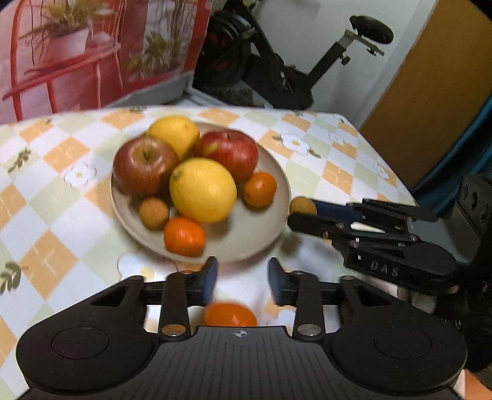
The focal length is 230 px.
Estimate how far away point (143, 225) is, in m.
0.20
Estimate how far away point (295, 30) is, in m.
1.01
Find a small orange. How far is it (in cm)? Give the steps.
Pixel: (185, 236)
Opposite edges: (163, 231), (205, 242)
Size in pixels = √((205 - 163)² + (242 - 231)²) = 43 px
Physical size ≈ 3.6 cm
Depth = focal length · physical size / size in pixels = 230 · 3.6 / 43 = 19.3 cm
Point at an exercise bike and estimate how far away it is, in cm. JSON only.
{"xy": [226, 60], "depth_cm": 105.6}
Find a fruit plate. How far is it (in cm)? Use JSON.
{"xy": [248, 231], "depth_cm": 23.6}
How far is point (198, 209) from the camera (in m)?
0.19
